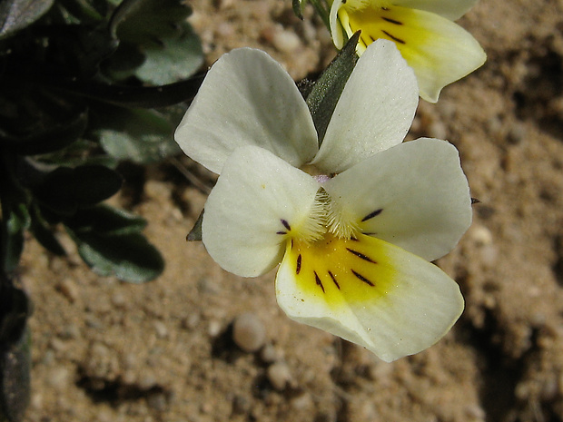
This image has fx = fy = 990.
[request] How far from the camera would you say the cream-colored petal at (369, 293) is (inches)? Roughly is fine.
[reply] 2 inches.
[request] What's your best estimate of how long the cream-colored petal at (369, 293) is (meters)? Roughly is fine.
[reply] 0.01 meters.
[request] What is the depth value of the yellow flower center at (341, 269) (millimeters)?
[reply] 60 millimeters.
